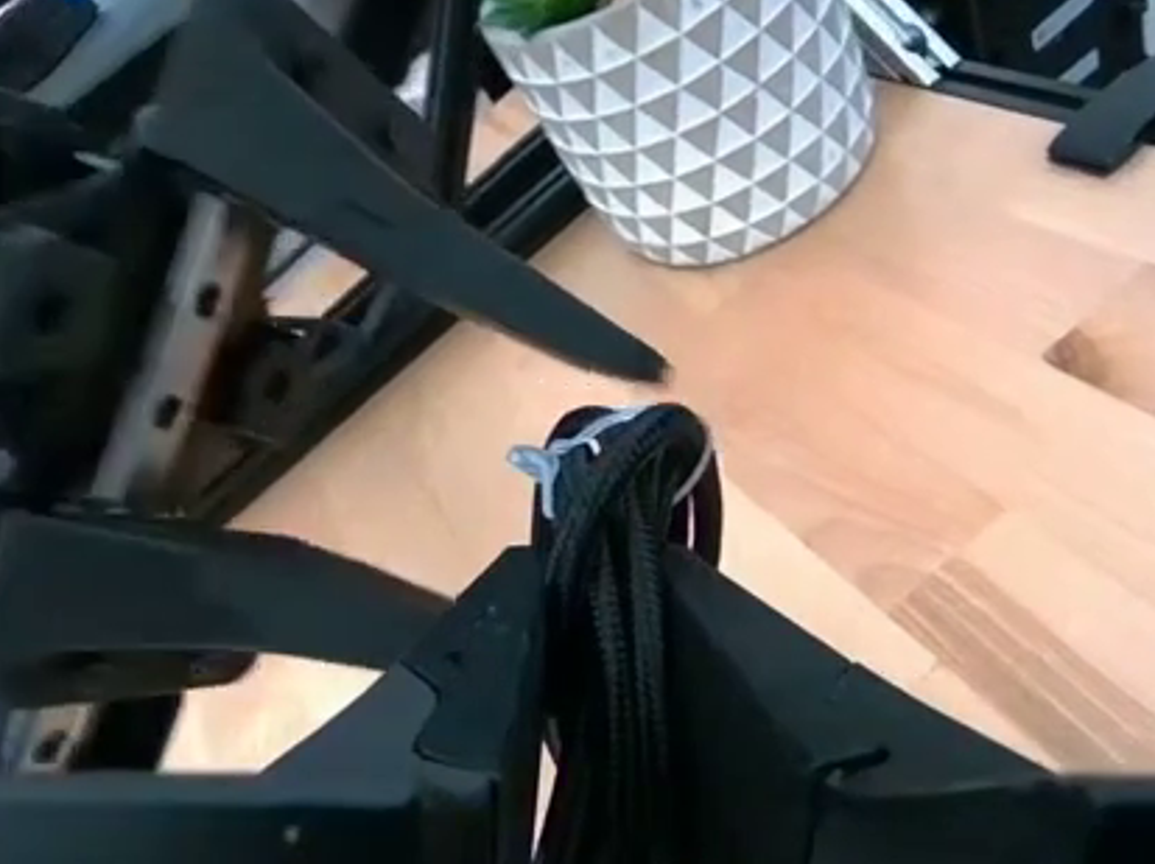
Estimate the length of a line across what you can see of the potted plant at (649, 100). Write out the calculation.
Real size ≈ 14.5 cm
Opposite edges: (527, 100), (871, 100)
Apparent size = 871 - 527 = 344 px
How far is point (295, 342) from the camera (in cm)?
15.9
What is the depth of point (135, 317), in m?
0.140
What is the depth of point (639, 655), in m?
0.096
